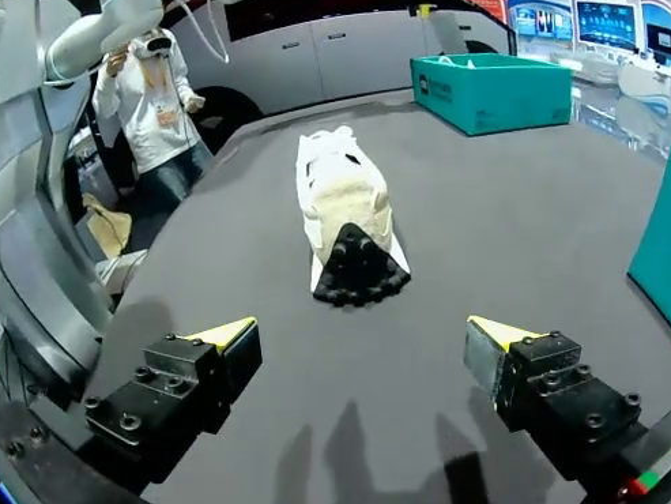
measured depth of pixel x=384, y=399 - 18.5 centimeters
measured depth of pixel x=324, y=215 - 21.6 centimeters
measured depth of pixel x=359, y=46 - 210.4 centimeters
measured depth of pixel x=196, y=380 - 7.2 centimeters
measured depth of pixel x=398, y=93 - 94.4 centimeters
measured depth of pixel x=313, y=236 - 24.2 centimeters
